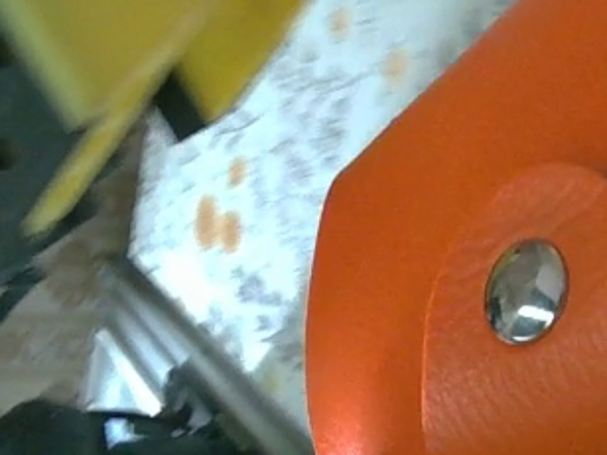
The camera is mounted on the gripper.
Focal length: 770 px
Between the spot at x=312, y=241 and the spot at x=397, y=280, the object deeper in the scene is the spot at x=312, y=241.
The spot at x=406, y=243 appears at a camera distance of 87 millimetres.
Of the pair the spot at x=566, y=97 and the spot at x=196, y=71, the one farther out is the spot at x=196, y=71.
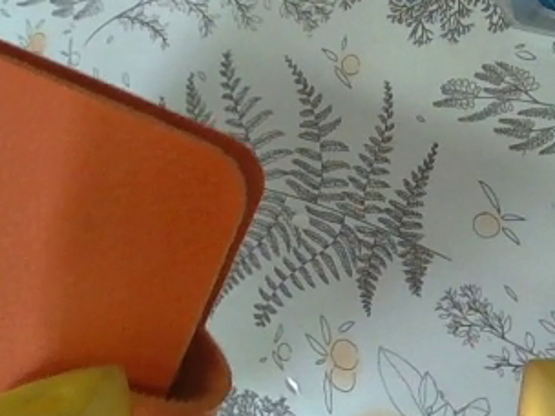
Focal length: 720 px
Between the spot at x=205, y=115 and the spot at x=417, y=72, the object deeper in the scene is the spot at x=205, y=115.
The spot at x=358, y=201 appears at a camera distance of 246 millimetres.
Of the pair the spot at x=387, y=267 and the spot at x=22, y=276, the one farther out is the spot at x=387, y=267.
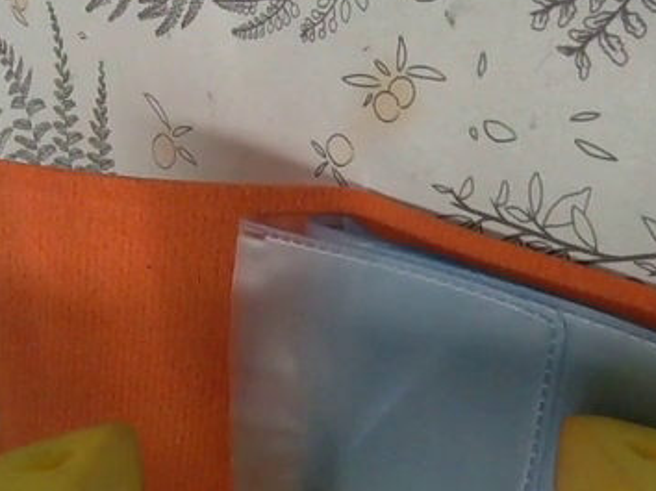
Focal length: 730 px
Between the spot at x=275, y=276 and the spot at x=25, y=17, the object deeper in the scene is the spot at x=25, y=17.
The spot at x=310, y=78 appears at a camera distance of 123 millimetres.
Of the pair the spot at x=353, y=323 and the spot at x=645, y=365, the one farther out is the spot at x=353, y=323.
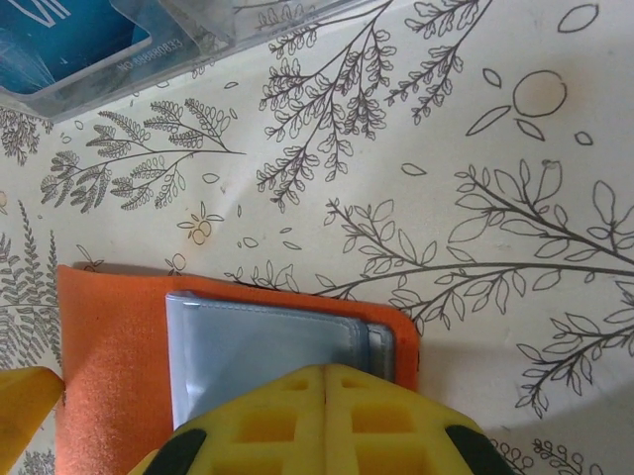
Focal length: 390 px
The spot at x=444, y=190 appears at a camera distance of 84 millimetres.
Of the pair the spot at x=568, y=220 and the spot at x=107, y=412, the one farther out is the spot at x=107, y=412.
